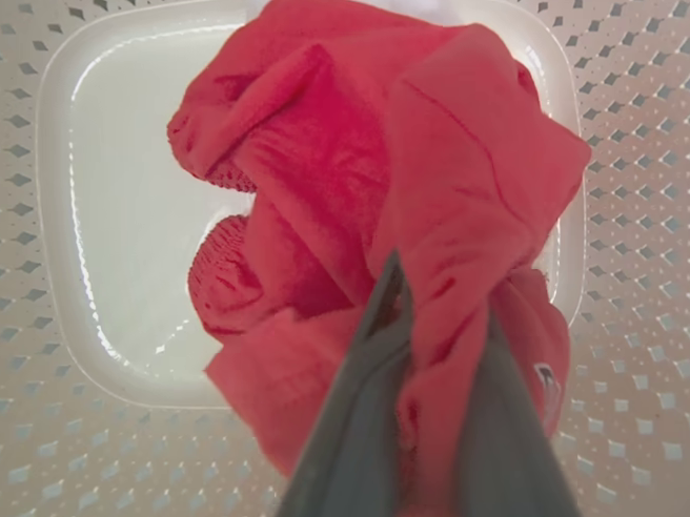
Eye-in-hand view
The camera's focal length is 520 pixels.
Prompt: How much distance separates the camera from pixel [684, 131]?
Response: approx. 0.175 metres

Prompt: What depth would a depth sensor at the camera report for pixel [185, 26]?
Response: approx. 0.260 metres

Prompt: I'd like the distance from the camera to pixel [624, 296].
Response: approx. 0.212 metres

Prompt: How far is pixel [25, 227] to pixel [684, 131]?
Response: approx. 0.271 metres

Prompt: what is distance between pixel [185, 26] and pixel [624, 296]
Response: approx. 0.241 metres

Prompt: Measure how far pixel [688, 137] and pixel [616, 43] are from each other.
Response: approx. 0.054 metres

